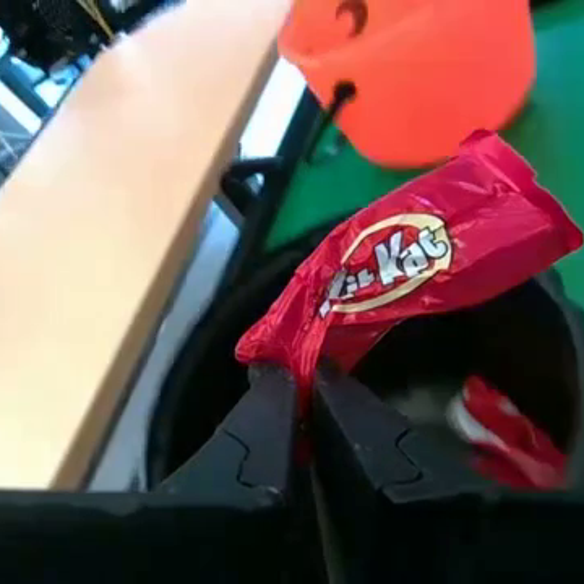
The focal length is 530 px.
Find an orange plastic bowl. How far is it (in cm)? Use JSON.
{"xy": [437, 55], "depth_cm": 33.0}
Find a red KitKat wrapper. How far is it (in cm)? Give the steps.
Pixel: (469, 229)
Opposite edges: (272, 362), (535, 184)
Size in pixels = √((535 − 272)² + (362 − 184)²) = 318 px
True size ≈ 6.0 cm
Distance = focal length × true size / size in pixels = 530 × 6.0 / 318 = 10.0 cm
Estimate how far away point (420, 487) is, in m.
0.058
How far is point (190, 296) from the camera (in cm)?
51.7
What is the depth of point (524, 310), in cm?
19.8
